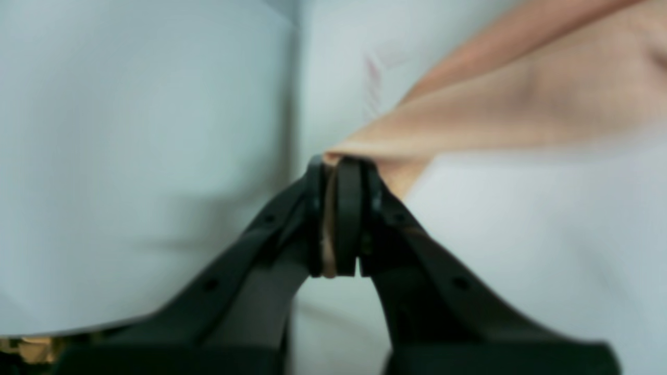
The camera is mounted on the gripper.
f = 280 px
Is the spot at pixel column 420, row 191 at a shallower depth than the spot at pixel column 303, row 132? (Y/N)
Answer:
Y
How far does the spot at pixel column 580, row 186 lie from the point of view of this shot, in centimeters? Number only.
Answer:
22.4
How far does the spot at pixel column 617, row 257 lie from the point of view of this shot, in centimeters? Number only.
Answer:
20.3
